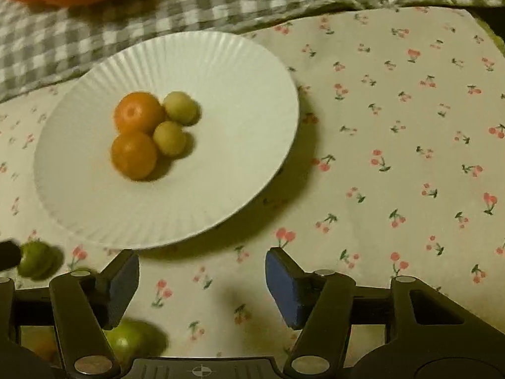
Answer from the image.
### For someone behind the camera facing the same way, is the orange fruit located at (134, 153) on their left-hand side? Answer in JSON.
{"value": "yes"}

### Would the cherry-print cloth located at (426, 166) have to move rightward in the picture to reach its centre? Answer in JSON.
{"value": "no"}

